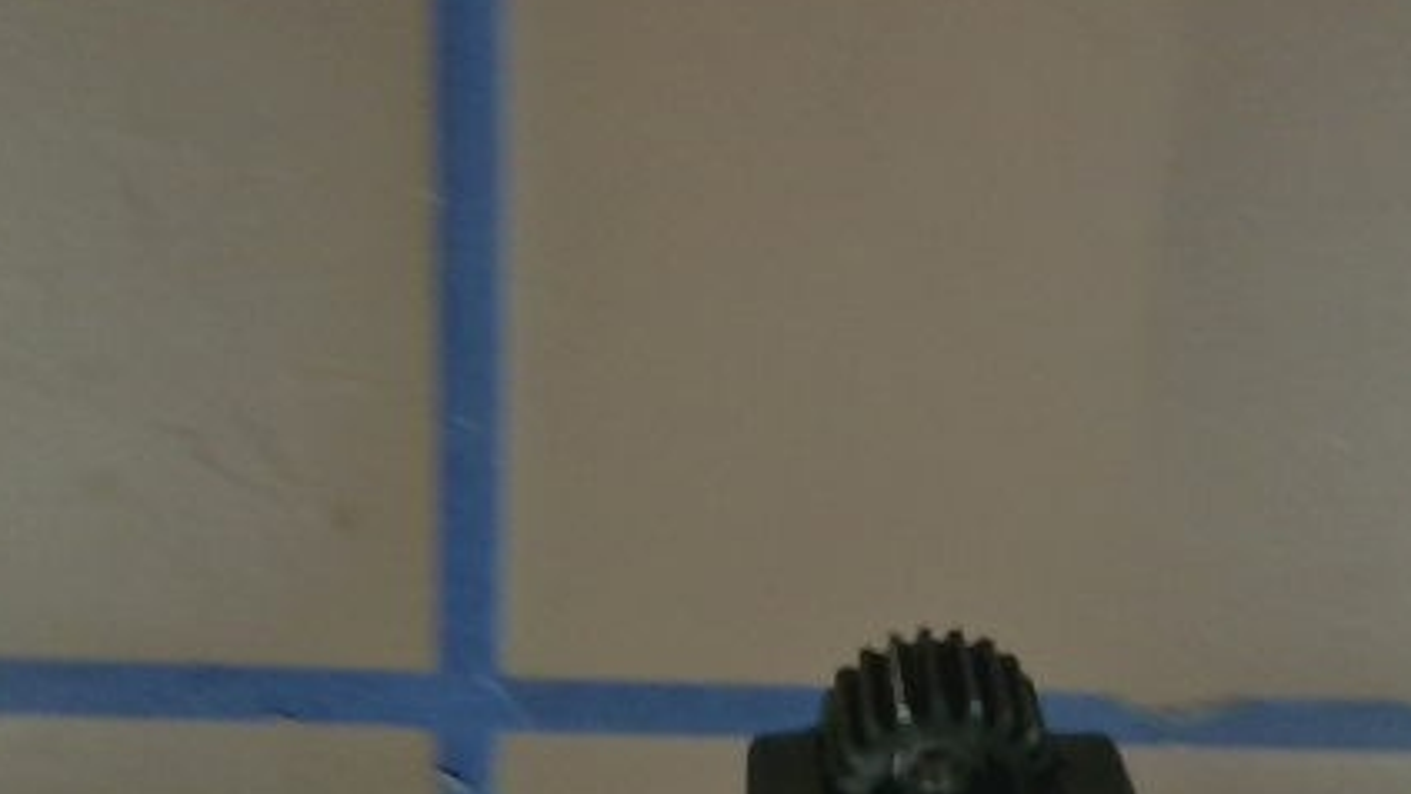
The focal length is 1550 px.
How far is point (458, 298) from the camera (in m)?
0.23
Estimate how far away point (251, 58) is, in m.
0.22
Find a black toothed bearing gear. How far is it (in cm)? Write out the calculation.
Pixel: (932, 732)
Endpoints: (823, 764), (1046, 739)
Size in pixels = √((1046 - 823)² + (764 - 739)²) = 224 px
Physical size ≈ 2.0 cm
Distance from the camera = focal length × physical size / size in pixels = 1550 × 2.0 / 224 = 13.8 cm
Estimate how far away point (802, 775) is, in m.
0.14
